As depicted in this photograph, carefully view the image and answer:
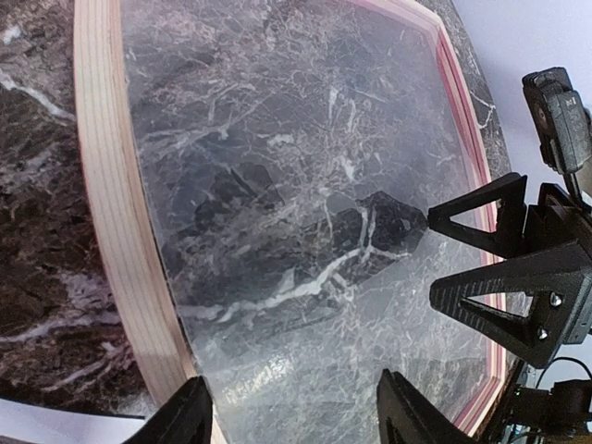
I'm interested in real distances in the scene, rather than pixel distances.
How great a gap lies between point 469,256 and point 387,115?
0.163 m

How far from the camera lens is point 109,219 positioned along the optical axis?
0.095 meters

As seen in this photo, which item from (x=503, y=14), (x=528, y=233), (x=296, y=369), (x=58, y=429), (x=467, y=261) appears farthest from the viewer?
(x=503, y=14)

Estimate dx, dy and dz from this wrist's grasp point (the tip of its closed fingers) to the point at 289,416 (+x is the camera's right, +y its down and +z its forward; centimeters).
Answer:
(-0.2, 4.4, 4.8)

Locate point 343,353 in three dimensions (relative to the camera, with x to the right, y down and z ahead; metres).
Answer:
(0.031, 0.072, 0.164)

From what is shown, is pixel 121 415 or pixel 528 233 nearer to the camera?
pixel 121 415

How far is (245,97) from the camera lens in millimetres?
142

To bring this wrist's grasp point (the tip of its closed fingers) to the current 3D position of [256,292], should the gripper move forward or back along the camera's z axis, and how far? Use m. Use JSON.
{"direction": "forward", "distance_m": 0.044}

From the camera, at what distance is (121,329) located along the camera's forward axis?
0.102m

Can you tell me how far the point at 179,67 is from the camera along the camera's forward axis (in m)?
0.123

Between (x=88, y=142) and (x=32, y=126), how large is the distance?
1.07 inches

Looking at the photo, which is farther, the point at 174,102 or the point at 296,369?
the point at 296,369

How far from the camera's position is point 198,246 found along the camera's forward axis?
0.123m

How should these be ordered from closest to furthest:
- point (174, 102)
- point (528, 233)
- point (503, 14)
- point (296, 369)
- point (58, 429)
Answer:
1. point (58, 429)
2. point (174, 102)
3. point (296, 369)
4. point (528, 233)
5. point (503, 14)

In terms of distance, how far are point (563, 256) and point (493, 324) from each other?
0.162 feet

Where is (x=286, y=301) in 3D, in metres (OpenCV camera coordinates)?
(-0.001, 0.036, 0.145)

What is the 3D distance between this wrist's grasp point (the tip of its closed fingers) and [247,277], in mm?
56

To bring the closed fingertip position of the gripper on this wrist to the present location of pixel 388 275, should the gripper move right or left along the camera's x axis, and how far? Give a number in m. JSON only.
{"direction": "right", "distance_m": 0.061}

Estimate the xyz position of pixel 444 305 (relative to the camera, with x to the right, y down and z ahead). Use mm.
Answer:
(79, 42, 143)

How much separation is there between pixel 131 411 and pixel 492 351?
1.190 ft

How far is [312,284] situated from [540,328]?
0.395ft

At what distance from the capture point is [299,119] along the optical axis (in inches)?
6.28

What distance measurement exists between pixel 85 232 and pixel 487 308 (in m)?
0.184

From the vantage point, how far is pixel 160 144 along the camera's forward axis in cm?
11.7

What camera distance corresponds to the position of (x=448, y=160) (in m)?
0.260

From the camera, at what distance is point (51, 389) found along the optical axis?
8.2 cm

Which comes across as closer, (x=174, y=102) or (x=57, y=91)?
(x=57, y=91)
